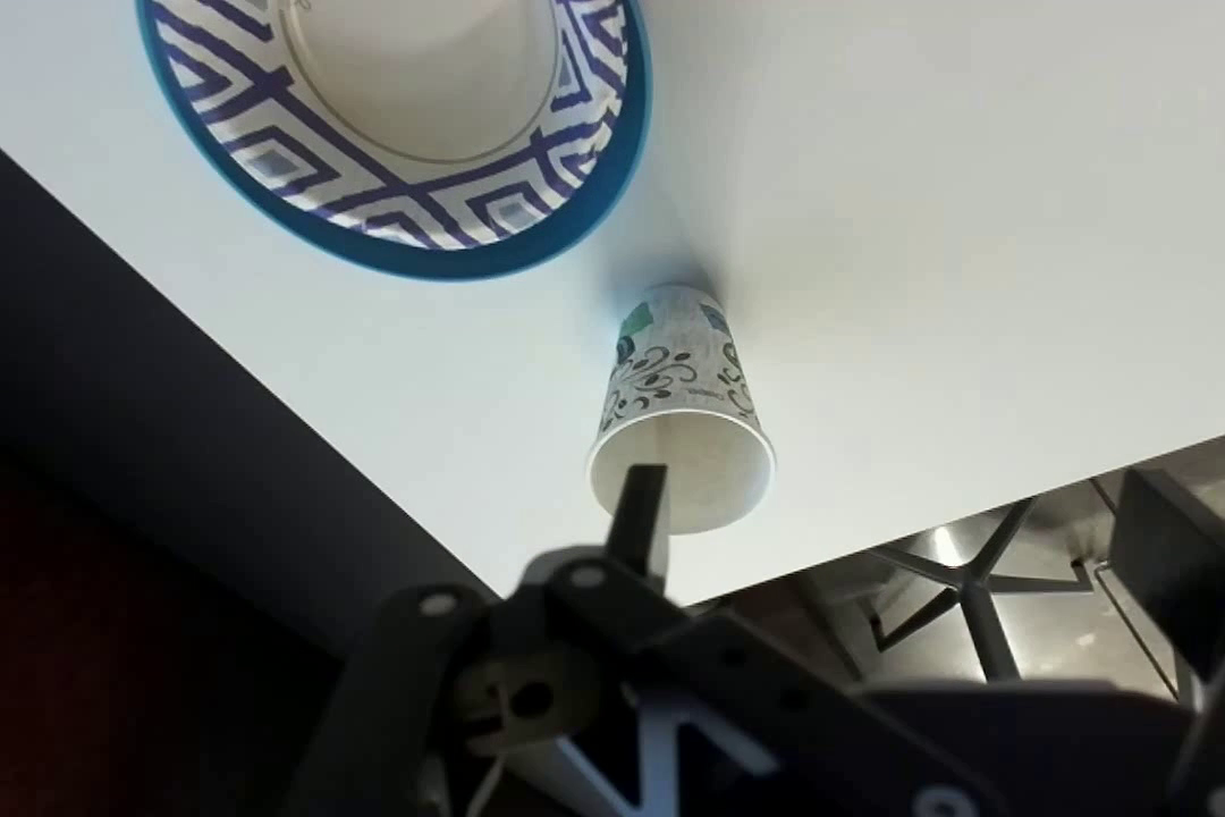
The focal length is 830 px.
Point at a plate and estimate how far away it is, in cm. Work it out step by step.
Location: (420, 126)
Endpoints: (193, 140), (640, 140)
Apparent size = 640 − 193 = 447 px
Physical size ≈ 16.4 cm
Depth = focal length × physical size / apparent size = 830 × 16.4 / 447 = 30.5 cm
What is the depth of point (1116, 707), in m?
0.09
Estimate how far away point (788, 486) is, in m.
0.57
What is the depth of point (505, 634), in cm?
11.0
